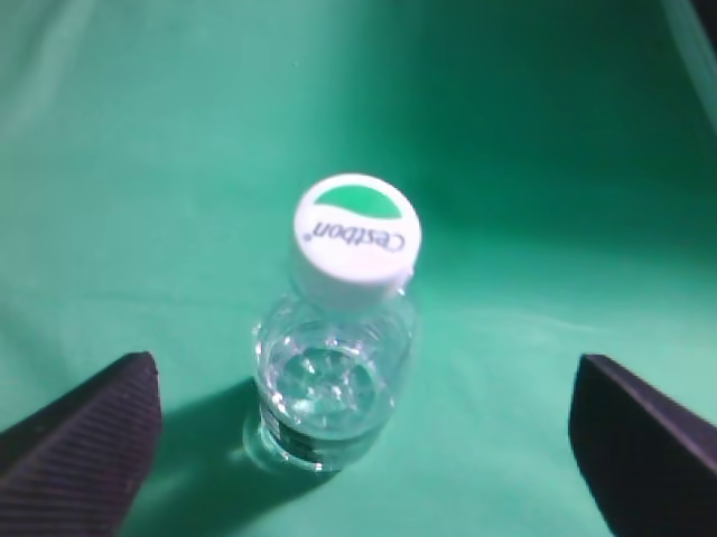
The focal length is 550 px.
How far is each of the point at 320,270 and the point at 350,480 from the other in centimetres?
18.5

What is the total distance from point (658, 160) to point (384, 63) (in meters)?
0.217

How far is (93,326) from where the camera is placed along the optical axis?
30.5cm

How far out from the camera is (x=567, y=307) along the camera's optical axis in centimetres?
33.3

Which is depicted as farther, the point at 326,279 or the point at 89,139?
the point at 89,139

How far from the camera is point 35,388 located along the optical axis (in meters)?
0.284

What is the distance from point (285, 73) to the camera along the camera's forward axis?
425 mm

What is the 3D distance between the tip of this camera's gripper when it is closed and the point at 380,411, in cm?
8.2

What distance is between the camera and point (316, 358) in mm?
177

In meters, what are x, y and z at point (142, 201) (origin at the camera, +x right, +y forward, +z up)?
(-0.137, 0.351, 0.031)

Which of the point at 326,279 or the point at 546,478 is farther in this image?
the point at 546,478

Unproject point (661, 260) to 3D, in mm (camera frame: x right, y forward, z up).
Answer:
(195, 357, -6)

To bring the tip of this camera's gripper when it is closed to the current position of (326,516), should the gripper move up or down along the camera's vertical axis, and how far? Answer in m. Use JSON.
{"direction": "down", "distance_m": 0.094}

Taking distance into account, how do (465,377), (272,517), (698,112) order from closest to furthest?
(272,517) → (465,377) → (698,112)

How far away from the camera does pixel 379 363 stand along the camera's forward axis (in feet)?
0.604

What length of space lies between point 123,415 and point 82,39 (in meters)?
0.412

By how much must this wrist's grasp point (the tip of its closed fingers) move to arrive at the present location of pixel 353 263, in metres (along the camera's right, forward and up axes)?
(-0.003, 0.001, 0.029)

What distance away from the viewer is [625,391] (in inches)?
3.94

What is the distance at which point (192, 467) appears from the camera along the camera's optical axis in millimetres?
269

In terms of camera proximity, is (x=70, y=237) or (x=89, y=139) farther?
(x=89, y=139)

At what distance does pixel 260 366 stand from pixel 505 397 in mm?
159

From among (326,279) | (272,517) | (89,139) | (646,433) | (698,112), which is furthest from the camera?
(698,112)

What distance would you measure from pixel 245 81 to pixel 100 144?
114 mm

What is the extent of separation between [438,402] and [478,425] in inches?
0.93

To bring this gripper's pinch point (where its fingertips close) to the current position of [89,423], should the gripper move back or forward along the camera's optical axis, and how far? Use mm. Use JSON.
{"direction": "back", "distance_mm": 28}

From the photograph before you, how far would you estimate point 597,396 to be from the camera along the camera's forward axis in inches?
4.25

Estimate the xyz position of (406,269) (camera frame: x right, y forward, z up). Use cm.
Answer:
(1.1, 12.4, -0.4)
